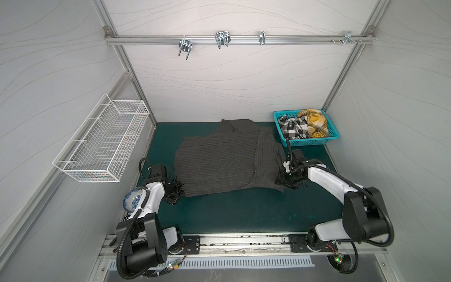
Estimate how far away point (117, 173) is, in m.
0.598
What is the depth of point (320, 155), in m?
1.079
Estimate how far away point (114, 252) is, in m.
0.719
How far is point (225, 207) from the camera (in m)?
0.880
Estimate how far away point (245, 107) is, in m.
1.173
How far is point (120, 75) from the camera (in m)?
0.907
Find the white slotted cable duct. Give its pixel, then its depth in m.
(235, 261), 0.717 m
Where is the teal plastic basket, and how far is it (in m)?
(296, 127), 1.086 m
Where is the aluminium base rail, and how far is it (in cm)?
(225, 245), 76.2 cm
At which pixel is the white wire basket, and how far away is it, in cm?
(101, 150), 69.7 cm
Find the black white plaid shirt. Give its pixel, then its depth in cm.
(296, 128), 108.6 cm
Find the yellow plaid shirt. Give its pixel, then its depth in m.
(318, 127), 1.088 m
